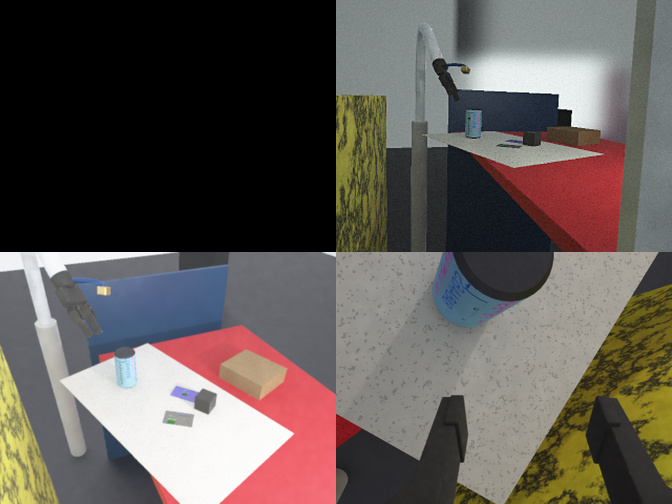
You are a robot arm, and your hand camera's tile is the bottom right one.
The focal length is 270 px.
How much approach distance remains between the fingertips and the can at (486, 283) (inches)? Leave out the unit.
2.8
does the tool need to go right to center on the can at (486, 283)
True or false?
False
